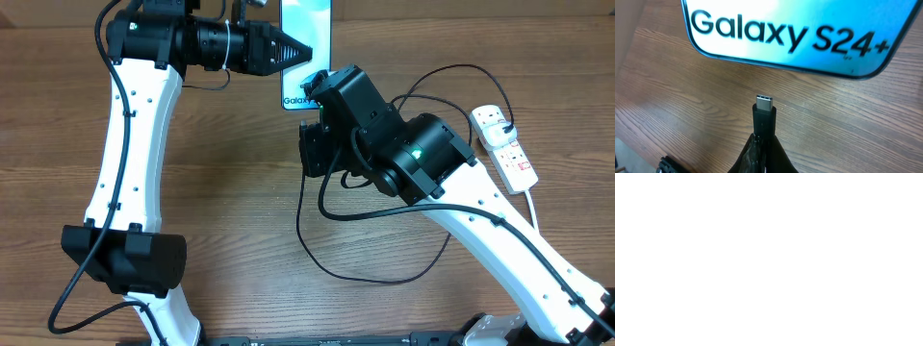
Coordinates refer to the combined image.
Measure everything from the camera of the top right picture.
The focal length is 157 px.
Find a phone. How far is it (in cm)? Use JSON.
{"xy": [773, 20], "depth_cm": 5.2}
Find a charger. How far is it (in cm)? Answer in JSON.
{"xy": [764, 102], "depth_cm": 8.2}
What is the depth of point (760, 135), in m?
0.088
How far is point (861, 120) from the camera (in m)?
0.322
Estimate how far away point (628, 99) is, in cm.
59.8
